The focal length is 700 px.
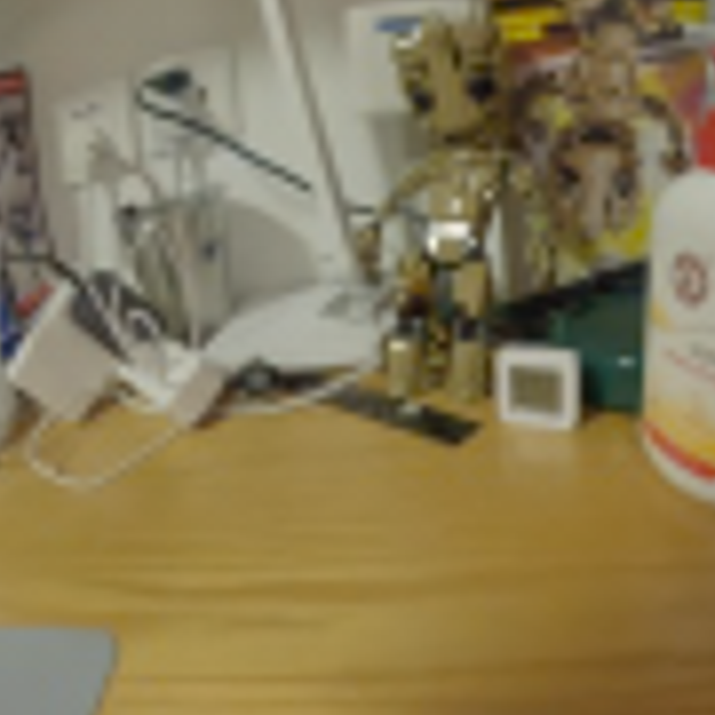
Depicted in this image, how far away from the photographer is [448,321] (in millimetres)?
415

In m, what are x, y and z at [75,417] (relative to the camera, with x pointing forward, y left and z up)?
(0.505, 0.220, -0.031)

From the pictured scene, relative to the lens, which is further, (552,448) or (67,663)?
(552,448)

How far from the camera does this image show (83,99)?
0.56 m

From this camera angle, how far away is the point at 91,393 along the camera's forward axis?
50.9 cm

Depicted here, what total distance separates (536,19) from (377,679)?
1.336 feet

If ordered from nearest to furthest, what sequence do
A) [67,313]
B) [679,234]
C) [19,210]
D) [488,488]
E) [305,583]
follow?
[679,234] → [305,583] → [488,488] → [67,313] → [19,210]

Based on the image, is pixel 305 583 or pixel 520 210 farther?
pixel 520 210

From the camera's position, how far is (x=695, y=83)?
0.41 m

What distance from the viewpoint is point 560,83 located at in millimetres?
436

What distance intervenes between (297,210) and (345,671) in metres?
0.41

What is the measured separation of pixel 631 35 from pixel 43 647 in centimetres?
49.0

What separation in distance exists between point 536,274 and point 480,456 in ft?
0.52

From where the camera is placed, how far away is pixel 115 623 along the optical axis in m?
0.29

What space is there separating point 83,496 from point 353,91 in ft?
1.06

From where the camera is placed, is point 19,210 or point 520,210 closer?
point 520,210

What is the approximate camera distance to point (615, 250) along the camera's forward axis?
47.3 cm

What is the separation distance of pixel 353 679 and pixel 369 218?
1.201ft

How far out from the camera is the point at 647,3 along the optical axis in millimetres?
397

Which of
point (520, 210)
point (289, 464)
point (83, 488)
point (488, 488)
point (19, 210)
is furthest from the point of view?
point (19, 210)

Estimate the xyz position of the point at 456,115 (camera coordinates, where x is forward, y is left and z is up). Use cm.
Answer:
(41.0, -5.1, 15.2)

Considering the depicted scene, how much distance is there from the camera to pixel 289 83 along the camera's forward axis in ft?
1.49

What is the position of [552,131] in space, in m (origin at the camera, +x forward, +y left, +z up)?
(0.450, -0.121, 0.161)
